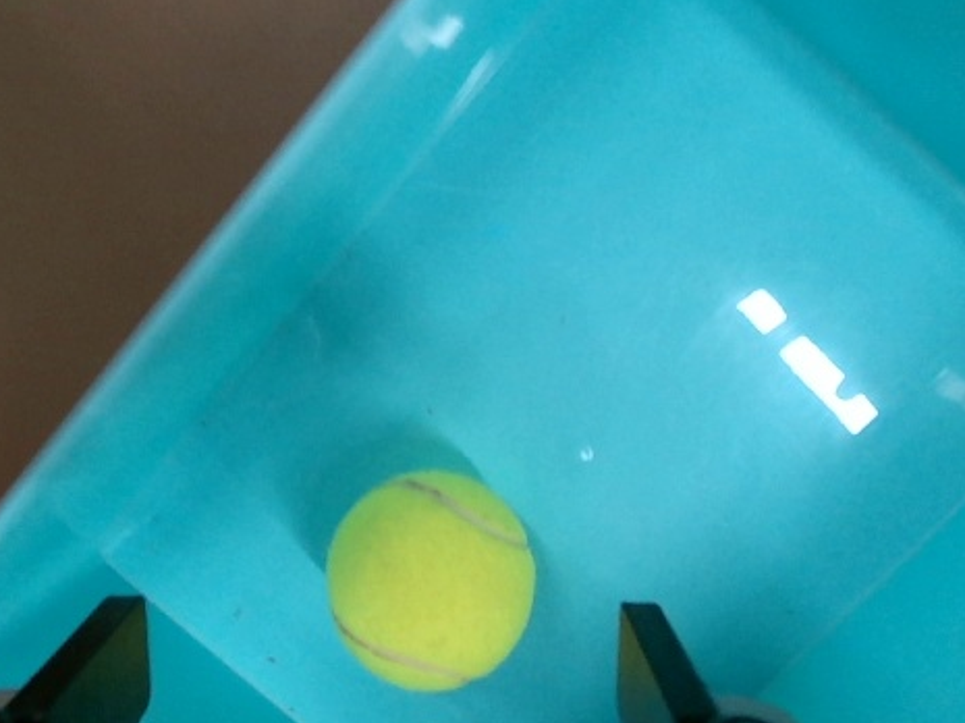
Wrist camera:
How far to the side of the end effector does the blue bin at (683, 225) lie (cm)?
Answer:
9.1 centimeters to the right
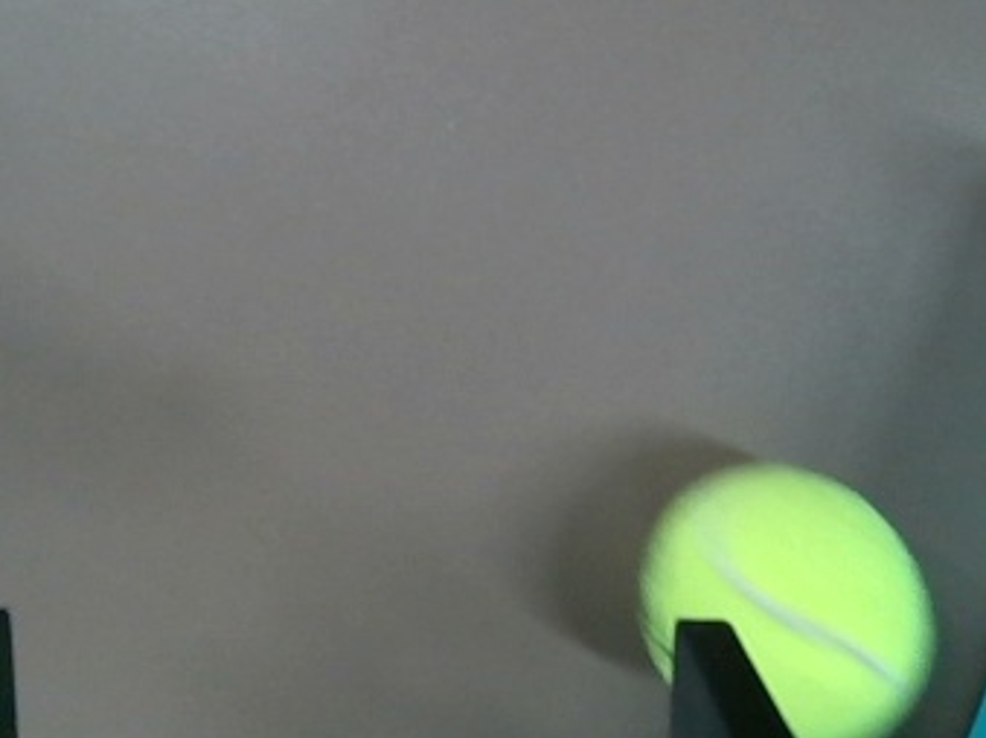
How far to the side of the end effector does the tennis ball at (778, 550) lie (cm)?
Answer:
9.5 centimeters to the right
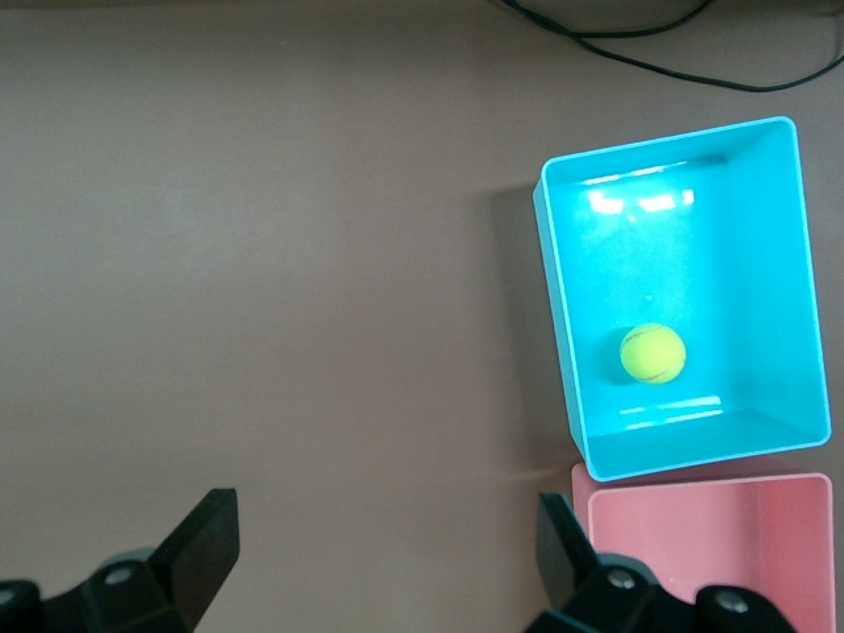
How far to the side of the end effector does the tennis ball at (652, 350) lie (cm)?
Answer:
25.1 centimeters to the right
